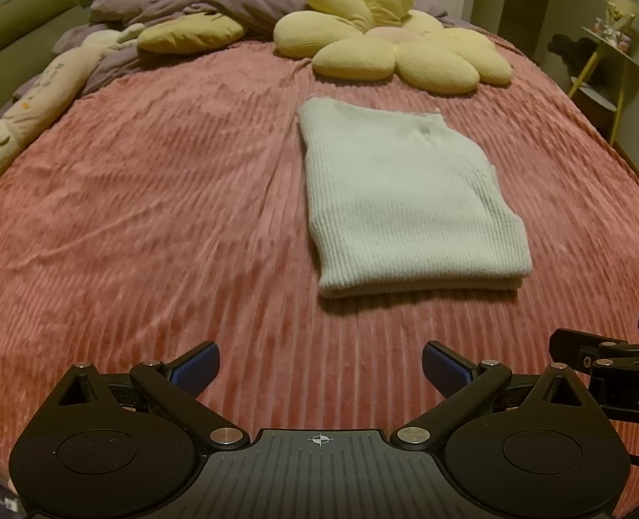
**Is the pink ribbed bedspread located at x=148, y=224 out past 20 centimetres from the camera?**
Yes.

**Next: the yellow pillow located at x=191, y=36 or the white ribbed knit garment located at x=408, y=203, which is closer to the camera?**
The white ribbed knit garment.

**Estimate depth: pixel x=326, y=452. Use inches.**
2.2 inches.

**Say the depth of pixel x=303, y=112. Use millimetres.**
380 millimetres.

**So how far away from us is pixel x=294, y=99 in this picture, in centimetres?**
46.7 centimetres.

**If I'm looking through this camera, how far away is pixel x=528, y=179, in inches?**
14.4 inches.

